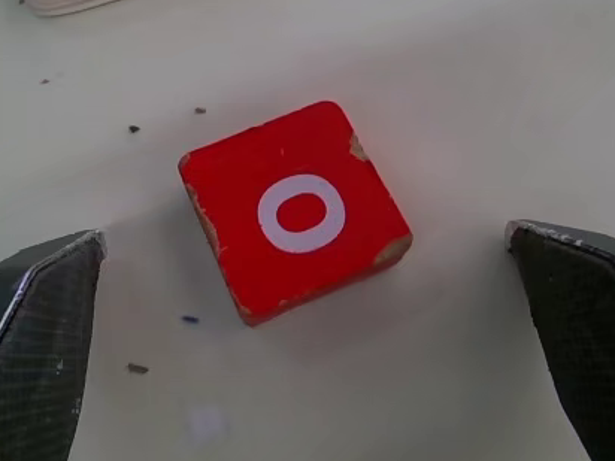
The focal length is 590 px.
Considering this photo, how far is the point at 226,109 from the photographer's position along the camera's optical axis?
0.370 feet

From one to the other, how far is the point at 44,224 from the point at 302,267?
4.9 centimetres

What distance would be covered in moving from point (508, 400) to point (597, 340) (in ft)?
0.071

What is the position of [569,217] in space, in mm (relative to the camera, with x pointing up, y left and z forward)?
(2, -46, 107)

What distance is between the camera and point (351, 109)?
0.373 feet

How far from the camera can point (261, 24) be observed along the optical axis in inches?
4.65

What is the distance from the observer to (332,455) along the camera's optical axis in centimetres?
9.3

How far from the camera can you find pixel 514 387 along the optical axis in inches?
3.77

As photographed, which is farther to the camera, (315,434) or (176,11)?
(176,11)

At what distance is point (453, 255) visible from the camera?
0.104m

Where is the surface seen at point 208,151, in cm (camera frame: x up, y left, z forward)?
(1.3, 1.7, 9.9)

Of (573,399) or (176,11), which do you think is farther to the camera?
(176,11)

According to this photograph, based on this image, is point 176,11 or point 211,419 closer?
point 211,419

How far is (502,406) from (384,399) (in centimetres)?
1.8

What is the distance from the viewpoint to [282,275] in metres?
0.093

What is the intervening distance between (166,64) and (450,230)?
0.207 feet

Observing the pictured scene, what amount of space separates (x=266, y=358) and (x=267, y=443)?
0.013 metres

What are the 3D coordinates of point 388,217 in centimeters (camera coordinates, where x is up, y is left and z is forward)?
(0.2, -1.3, 9.7)

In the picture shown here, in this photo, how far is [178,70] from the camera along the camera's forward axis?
0.377 feet

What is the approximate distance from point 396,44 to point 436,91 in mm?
13

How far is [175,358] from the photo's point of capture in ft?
0.320
